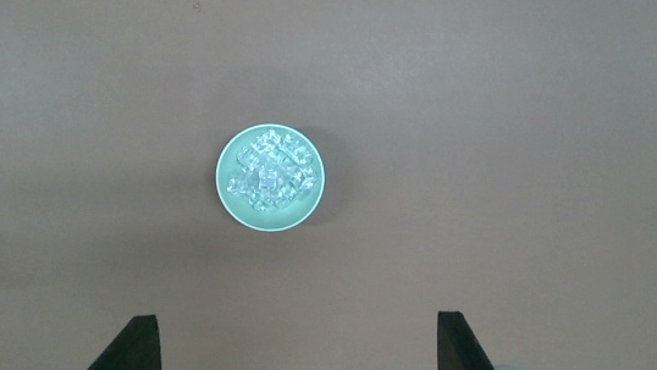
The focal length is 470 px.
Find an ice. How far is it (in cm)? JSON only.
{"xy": [272, 172], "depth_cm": 61.0}
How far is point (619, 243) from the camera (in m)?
0.656
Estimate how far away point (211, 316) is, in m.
0.654
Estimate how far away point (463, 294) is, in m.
0.658
